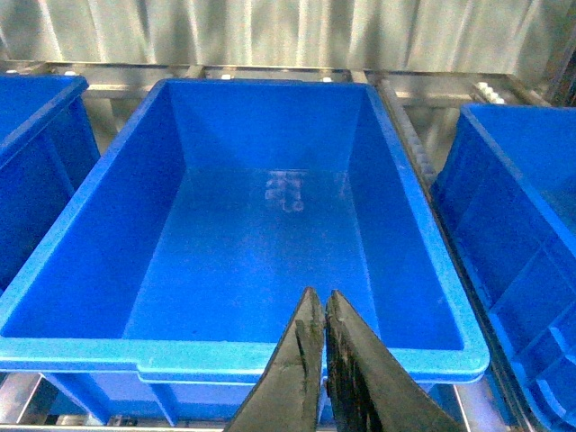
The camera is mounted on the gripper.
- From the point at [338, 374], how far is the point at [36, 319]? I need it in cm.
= 29.3
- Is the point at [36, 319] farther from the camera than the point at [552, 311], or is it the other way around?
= point at [552, 311]
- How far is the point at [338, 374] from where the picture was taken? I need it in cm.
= 8.0
